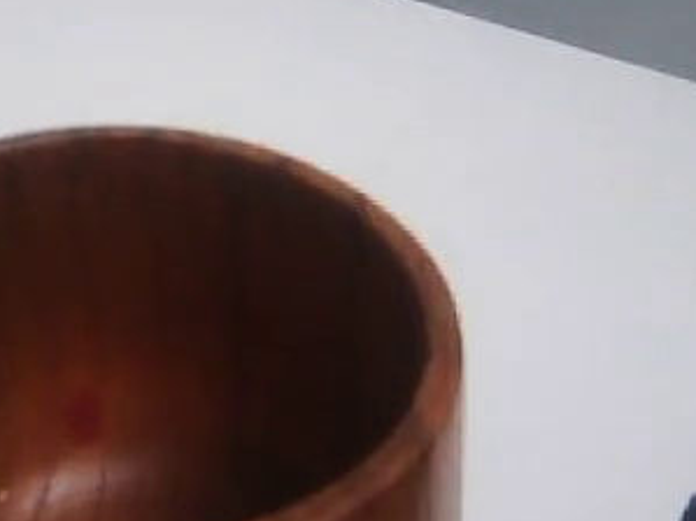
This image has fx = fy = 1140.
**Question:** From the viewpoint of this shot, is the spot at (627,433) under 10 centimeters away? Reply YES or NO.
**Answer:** NO.

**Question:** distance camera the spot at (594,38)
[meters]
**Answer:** The spot at (594,38) sits about 0.379 meters away.

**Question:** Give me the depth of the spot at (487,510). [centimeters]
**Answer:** 20.0 centimeters, roughly.

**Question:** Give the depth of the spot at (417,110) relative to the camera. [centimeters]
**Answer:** About 30.9 centimeters from the camera.

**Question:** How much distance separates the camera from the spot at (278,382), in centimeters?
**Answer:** Maybe 14.5 centimeters.

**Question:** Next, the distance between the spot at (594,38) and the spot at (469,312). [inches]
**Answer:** Straight line: 6.5 inches.

